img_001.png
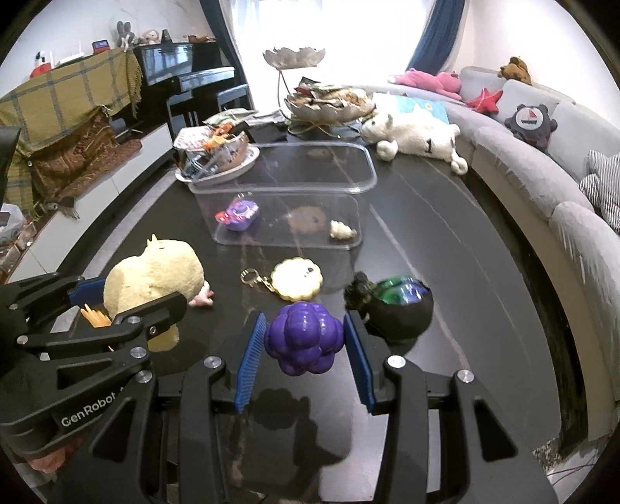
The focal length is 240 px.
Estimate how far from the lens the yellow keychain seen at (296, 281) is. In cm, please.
26.5
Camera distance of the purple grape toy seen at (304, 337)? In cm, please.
9.5
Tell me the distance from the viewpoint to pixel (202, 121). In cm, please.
186.4
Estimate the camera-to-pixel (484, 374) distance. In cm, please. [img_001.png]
17.0
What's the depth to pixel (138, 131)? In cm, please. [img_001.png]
130.3
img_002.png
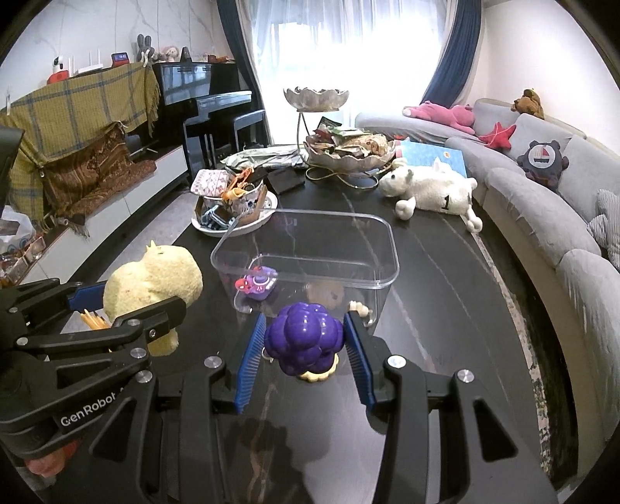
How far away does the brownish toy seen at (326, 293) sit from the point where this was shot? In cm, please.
27.4
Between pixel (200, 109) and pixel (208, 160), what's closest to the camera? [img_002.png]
pixel (200, 109)
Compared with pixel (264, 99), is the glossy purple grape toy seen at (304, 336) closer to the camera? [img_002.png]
Yes
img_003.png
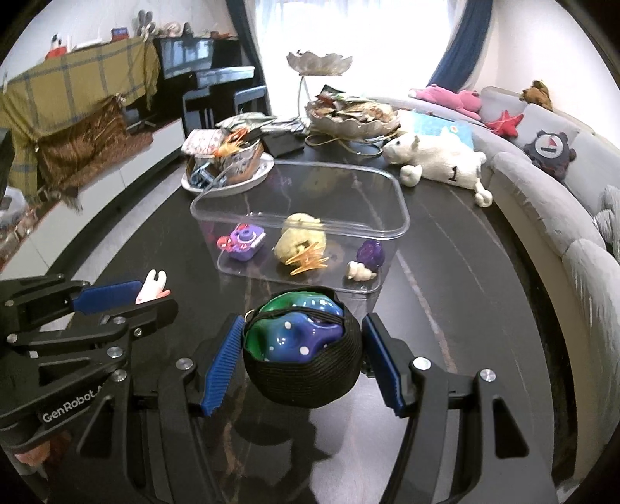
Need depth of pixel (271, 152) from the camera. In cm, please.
57.2
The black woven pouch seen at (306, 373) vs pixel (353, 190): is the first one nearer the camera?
Yes
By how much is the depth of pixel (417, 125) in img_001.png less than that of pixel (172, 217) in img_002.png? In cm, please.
94.7
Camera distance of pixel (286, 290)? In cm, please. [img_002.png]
28.1
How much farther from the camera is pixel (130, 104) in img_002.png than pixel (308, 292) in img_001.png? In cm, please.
80.9
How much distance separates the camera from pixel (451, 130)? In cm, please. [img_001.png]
49.1
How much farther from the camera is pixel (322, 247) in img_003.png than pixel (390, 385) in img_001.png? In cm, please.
16.8
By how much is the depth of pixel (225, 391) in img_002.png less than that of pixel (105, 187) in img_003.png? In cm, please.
84.2
